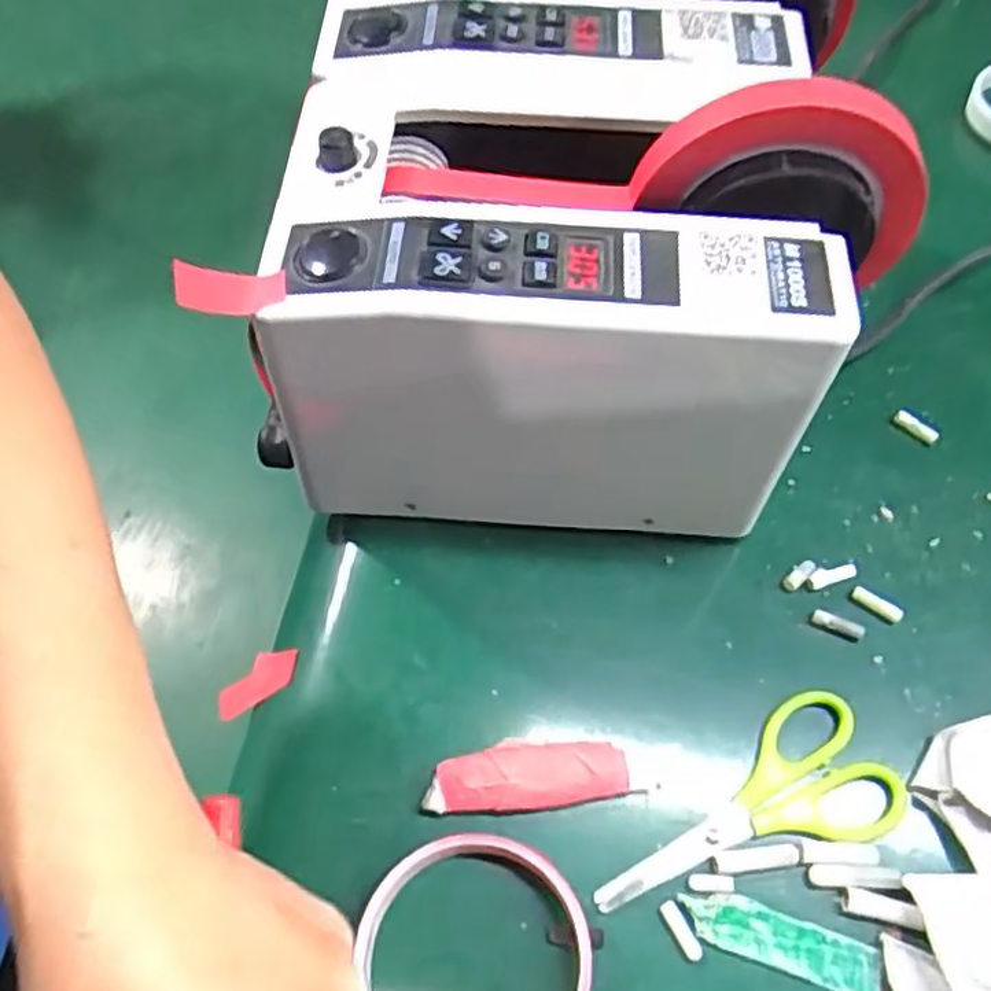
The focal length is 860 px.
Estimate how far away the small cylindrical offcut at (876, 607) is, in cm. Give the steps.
Opposite edges: (850, 591), (901, 621)
True size across the view ≈ 2.7 cm
Apparent size = √((901 − 850)² + (621 − 591)²) = 59 px
Depth = focal length × true size ÷ apparent size = 860 × 2.7 ÷ 59 = 39.4 cm
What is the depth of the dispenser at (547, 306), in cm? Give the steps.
Opposite edges: (262, 247), (909, 247)
True size across the view ≈ 27.7 cm
Apparent size = 909 − 262 = 647 px
Depth = focal length × true size ÷ apparent size = 860 × 27.7 ÷ 647 = 36.8 cm
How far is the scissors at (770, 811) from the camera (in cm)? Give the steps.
Opposite edges: (594, 892), (908, 807)
True size across the view ≈ 13.0 cm
Apparent size = √((908 − 594)² + (892 − 807)²) = 325 px
Depth = focal length × true size ÷ apparent size = 860 × 13.0 ÷ 325 = 34.4 cm
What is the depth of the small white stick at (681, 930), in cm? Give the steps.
Opposite edges: (665, 901), (698, 962)
True size across the view ≈ 2.6 cm
Apparent size = √((698 − 665)² + (962 − 901)²) = 69 px
Depth = focal length × true size ÷ apparent size = 860 × 2.6 ÷ 69 = 32.4 cm
